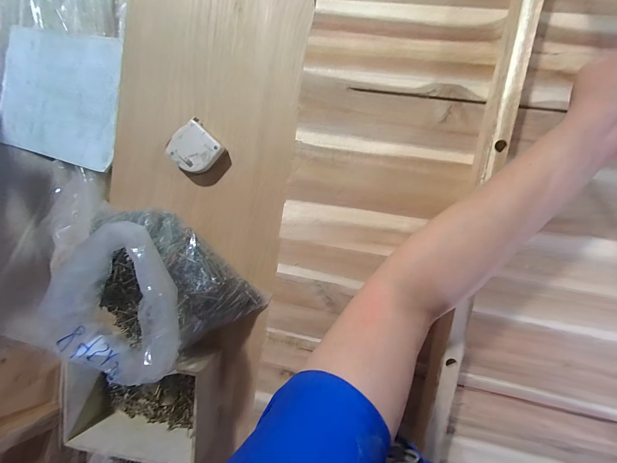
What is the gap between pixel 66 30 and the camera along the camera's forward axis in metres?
0.495

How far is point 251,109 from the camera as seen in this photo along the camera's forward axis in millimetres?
406

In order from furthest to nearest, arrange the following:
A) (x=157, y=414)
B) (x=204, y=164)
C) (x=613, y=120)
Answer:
(x=157, y=414) → (x=204, y=164) → (x=613, y=120)

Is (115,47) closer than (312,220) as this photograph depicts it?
No

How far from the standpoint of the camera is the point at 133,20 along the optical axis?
419mm

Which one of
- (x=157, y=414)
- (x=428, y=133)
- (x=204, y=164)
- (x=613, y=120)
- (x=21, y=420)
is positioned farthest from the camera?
(x=21, y=420)

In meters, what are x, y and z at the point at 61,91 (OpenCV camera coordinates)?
(-0.430, -0.244, 0.496)

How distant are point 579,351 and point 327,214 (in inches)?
13.26

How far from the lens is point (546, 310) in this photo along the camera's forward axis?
0.336 metres

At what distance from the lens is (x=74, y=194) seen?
495 mm

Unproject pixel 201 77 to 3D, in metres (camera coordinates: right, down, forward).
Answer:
(-0.154, -0.223, 0.412)

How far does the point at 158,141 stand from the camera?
424 mm

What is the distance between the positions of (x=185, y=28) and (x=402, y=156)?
1.163ft

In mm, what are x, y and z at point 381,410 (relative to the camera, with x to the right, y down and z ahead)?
(50, 121, 193)

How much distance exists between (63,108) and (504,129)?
2.190 feet

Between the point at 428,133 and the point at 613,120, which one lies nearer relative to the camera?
the point at 613,120

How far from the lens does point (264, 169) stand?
0.398 metres

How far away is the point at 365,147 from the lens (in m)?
0.355

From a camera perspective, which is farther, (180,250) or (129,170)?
(129,170)

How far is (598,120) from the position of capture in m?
0.232

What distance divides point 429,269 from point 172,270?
10.95 inches

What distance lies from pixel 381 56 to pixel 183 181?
314mm

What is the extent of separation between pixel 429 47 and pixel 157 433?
62.2 centimetres
